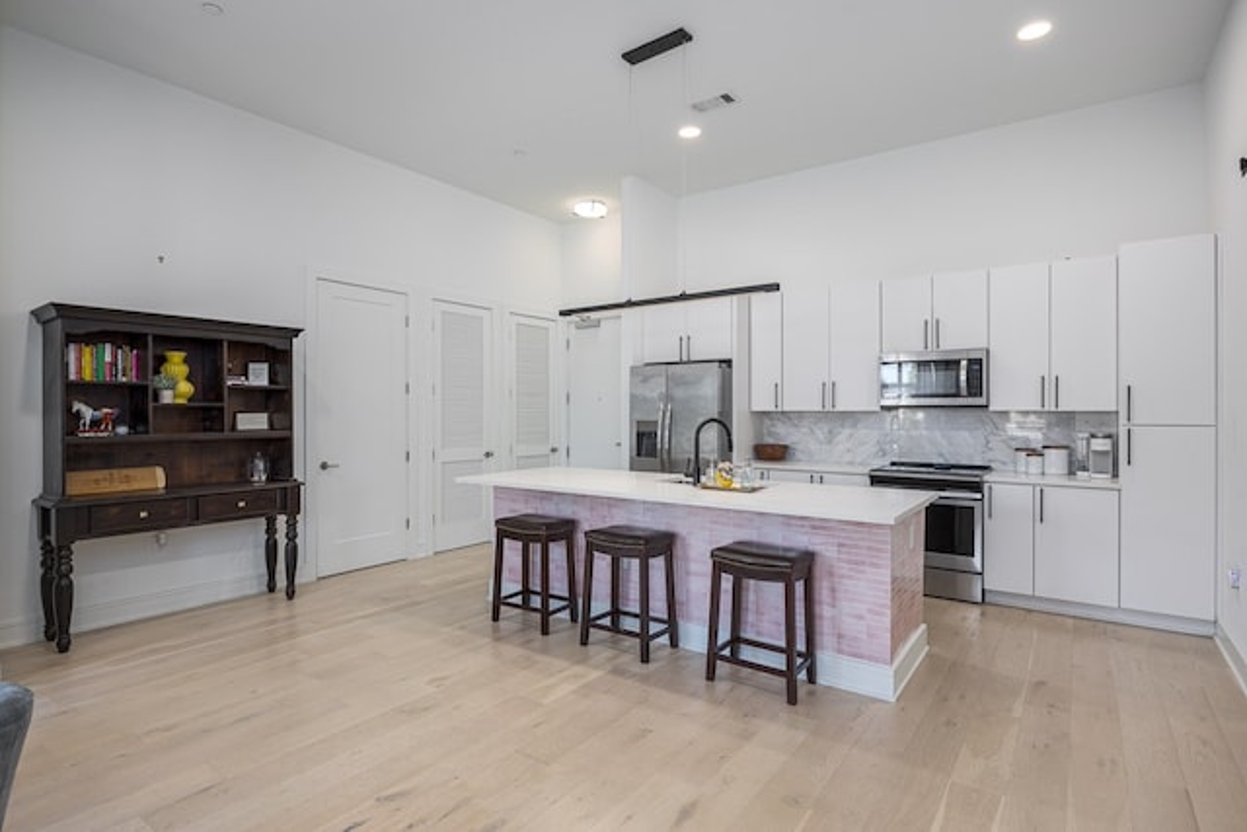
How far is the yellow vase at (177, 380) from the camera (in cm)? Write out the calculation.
Endpoints: (172, 350), (181, 404)
Actual size ≈ 34.4 cm
Size in the image = sqrt((181 - 172)^2 + (404 - 350)^2) = 55 px
Focal length ≈ 670 px
Depth = focal length * actual size / size in the image = 670 * 34.4 / 55 = 419.1 cm
